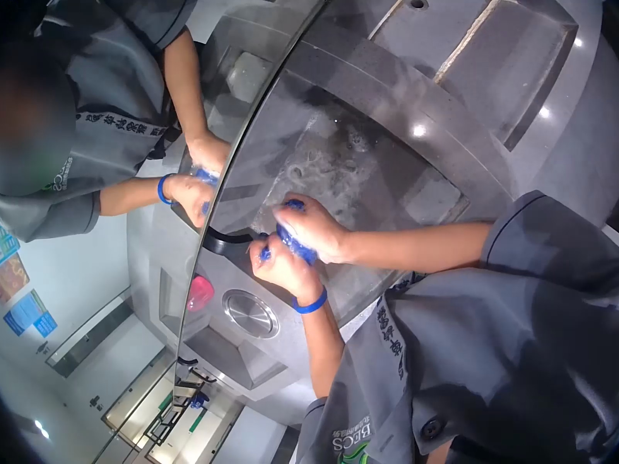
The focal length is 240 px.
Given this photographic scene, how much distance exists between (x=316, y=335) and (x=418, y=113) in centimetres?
40.9

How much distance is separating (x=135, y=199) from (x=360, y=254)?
1.333ft

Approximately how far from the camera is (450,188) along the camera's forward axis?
0.442 metres

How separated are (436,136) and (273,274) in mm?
361

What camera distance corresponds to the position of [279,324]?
67.5 cm

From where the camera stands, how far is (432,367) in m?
0.163

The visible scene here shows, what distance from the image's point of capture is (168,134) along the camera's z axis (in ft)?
1.665

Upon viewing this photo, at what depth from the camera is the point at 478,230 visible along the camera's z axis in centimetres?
25.5

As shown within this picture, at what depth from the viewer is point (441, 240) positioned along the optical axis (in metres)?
0.272

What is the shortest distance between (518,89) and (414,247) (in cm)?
46.5

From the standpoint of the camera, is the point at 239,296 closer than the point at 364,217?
No

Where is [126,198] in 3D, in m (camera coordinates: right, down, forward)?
(-0.352, -0.062, 0.353)

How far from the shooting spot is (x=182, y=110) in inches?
12.16

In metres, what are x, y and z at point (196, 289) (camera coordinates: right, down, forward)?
(-0.365, 0.184, 0.688)

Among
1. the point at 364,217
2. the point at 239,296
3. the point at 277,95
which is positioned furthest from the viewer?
the point at 239,296

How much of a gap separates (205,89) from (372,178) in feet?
1.570

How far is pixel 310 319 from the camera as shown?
0.340 m

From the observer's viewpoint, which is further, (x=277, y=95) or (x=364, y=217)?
(x=364, y=217)

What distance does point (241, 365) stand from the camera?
1.125 metres

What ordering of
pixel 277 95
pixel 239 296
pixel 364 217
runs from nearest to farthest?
pixel 277 95 < pixel 364 217 < pixel 239 296

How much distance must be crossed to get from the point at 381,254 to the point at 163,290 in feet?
3.064

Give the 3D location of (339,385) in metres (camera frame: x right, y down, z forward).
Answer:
(0.037, 0.207, 0.270)
